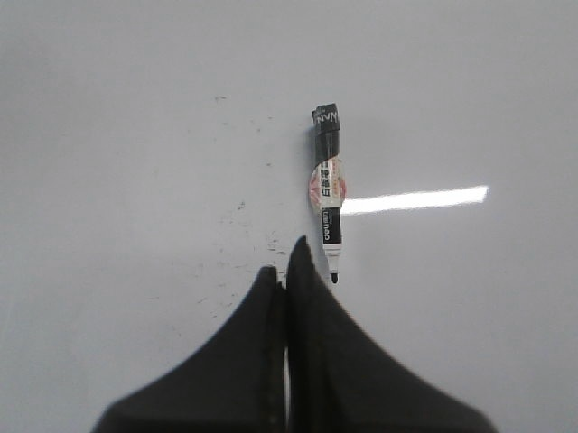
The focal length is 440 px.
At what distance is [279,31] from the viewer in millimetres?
367

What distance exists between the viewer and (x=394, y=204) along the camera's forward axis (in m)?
0.36

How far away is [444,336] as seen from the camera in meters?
0.35

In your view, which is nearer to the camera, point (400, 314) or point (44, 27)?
point (400, 314)

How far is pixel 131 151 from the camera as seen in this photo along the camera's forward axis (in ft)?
1.20

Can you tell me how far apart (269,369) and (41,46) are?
0.40 meters

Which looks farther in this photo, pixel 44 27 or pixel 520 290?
pixel 44 27

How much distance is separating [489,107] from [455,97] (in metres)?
0.03

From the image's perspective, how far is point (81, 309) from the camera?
0.36 meters

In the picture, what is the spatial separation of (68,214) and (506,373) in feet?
1.21

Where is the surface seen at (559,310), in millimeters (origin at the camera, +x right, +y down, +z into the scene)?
(210, 89, 347)

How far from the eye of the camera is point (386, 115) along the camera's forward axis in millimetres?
360

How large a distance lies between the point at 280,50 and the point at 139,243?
0.20 m

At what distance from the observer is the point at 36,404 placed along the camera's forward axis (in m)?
0.36

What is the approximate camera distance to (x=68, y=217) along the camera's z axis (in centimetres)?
36.4

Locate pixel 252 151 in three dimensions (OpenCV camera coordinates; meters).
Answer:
(-0.031, -0.037, 0.363)

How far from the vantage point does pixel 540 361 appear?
1.133 feet

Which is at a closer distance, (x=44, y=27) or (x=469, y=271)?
(x=469, y=271)

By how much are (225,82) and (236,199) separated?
98 mm

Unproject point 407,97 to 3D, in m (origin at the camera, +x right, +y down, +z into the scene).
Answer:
(0.096, -0.080, 0.360)

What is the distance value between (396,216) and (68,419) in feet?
1.01
